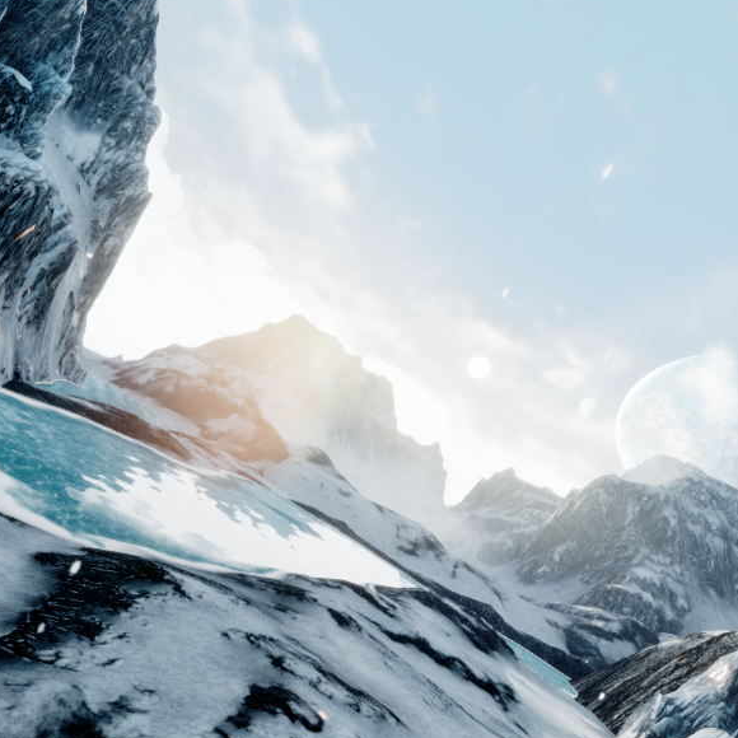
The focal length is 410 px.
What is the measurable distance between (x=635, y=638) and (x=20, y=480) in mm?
38427

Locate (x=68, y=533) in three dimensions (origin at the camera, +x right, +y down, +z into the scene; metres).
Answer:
(-4.82, 2.65, 6.70)

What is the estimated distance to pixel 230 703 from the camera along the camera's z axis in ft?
11.0

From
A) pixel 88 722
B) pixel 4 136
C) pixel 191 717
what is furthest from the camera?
pixel 4 136

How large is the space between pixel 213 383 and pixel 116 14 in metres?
25.9

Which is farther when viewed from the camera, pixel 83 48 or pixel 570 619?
pixel 570 619

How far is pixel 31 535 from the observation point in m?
5.67

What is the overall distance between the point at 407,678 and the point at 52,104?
18652 mm

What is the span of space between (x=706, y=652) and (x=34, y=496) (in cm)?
1970

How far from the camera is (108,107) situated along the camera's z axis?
2356 cm

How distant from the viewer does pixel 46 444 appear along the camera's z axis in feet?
36.7

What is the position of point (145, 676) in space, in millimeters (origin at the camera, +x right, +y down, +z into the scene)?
(-1757, 2427, 3279)

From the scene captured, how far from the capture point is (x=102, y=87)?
23.5 metres

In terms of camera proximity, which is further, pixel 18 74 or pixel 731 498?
pixel 731 498

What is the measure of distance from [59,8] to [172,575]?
669 inches

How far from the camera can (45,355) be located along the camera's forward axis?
18.4 m

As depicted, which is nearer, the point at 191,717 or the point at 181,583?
the point at 191,717

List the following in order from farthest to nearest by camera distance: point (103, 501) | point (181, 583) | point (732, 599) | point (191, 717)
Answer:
1. point (732, 599)
2. point (103, 501)
3. point (181, 583)
4. point (191, 717)

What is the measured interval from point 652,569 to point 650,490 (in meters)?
15.5

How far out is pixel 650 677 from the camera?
13758 mm

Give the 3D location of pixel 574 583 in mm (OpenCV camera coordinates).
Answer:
(23417, 24346, 45650)

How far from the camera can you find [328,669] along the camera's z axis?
495 cm

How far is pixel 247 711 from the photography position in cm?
333
